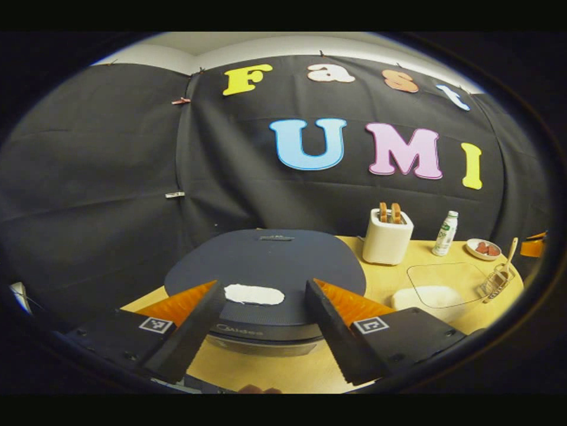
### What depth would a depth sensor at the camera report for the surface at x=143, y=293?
0.768 metres.

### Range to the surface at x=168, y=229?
0.945 metres.

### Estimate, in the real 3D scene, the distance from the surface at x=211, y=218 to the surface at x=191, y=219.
0.135 metres.

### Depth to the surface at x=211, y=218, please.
1.034 metres.

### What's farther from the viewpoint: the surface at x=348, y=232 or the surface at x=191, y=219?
The surface at x=191, y=219.

